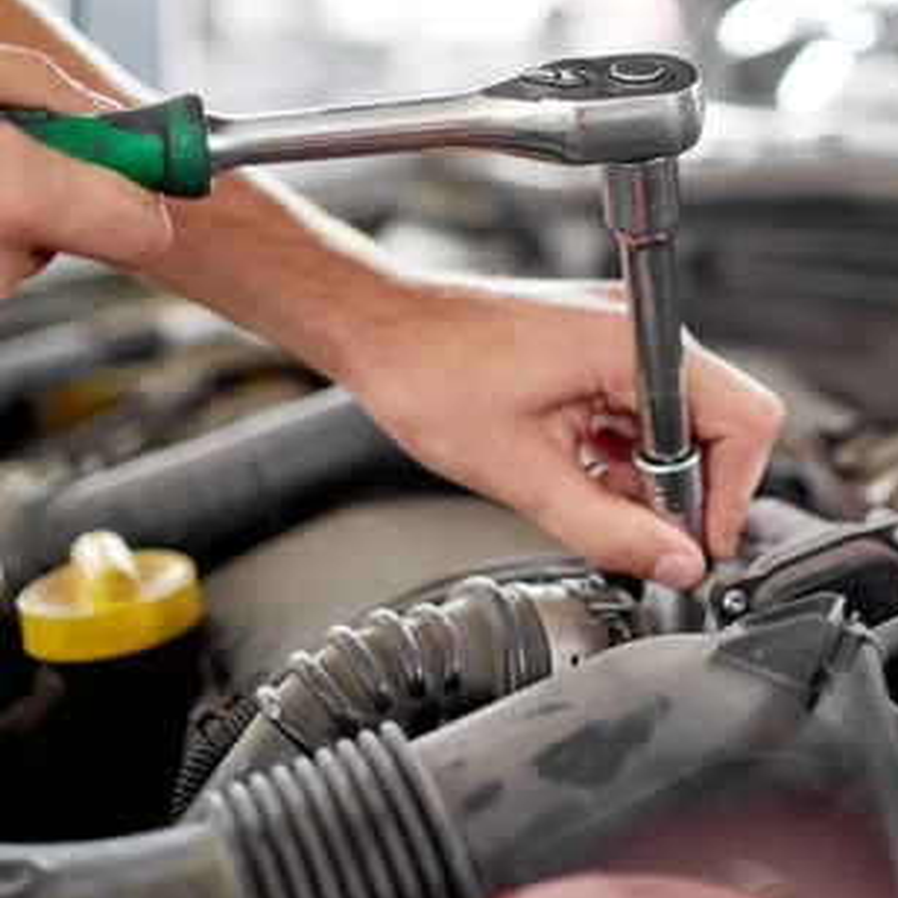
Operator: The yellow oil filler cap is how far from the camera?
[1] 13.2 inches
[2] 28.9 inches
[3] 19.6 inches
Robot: 2
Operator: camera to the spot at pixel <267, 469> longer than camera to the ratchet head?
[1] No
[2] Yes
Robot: 2
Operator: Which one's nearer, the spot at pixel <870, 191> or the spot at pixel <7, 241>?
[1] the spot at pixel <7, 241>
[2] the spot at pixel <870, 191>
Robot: 1
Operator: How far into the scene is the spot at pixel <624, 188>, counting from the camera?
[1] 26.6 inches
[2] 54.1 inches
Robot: 1
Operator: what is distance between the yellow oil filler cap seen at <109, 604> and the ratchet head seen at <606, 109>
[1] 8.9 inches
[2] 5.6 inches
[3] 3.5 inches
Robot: 1
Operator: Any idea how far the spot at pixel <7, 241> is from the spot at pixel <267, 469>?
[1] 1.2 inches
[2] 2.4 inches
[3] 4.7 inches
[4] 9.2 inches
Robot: 4
